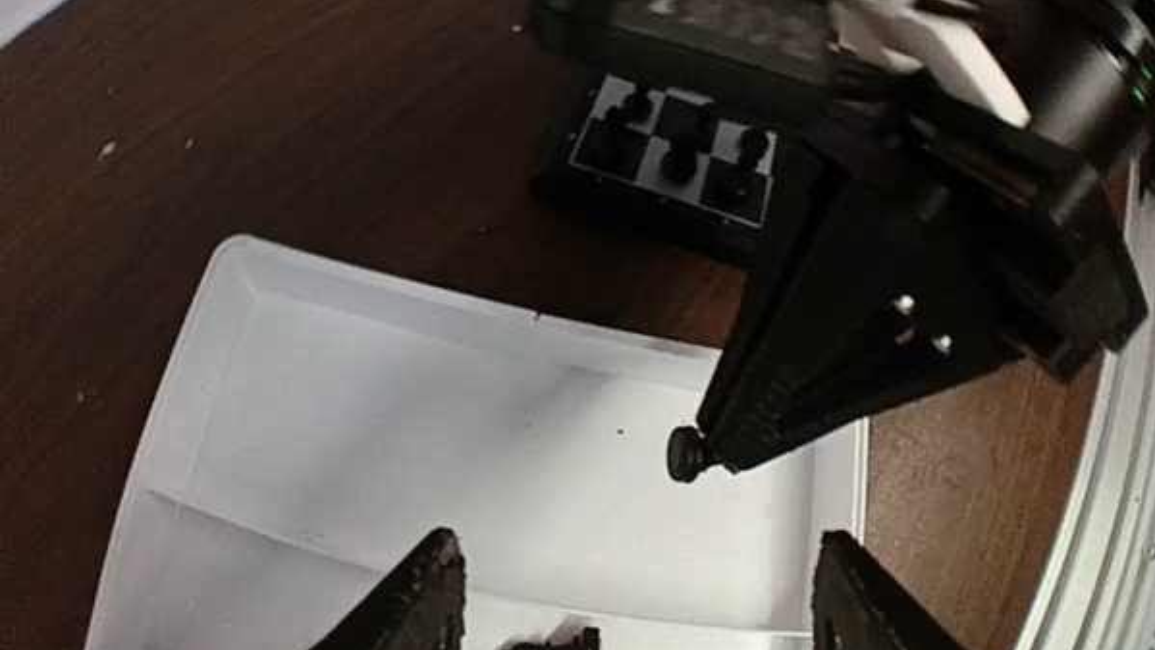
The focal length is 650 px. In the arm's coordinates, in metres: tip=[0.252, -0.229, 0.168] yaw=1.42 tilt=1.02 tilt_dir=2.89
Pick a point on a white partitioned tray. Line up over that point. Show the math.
White partitioned tray: at (344, 411)
Spot straight below the gripper: (575, 590)
Gap right in the picture ≈ -0.097 m
Gap up in the picture ≈ 0.062 m
Picture right, in the arm's axes = (cos(yaw), sin(yaw)) = (cos(1.42), sin(1.42)) = (0.150, 0.989)
Picture up, in the arm's axes = (-sin(yaw), cos(yaw)) = (-0.989, 0.150)
Move = gap right * picture right + gap up * picture up = -0.097 * (0.150, 0.989) + 0.062 * (-0.989, 0.150) = (-0.076, -0.087) m
New position = tip + move = (0.252, -0.229) + (-0.076, -0.087) = (0.176, -0.316) m
Distance to move = sqrt((-0.076)^2 + (-0.087)^2) = 0.116 m
Lined up before the move (within 0.02 m)? 0.116 >= 0.02, so no
